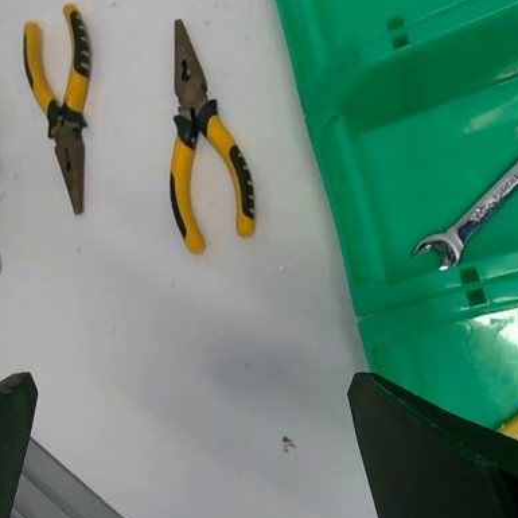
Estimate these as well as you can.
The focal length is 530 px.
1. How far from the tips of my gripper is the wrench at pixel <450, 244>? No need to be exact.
205 mm.
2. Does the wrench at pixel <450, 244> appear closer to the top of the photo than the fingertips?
Yes.
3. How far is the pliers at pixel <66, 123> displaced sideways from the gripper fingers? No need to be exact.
Left 94 mm.
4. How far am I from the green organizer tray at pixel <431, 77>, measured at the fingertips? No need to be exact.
213 mm.
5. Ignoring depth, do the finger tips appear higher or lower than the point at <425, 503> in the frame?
Higher.
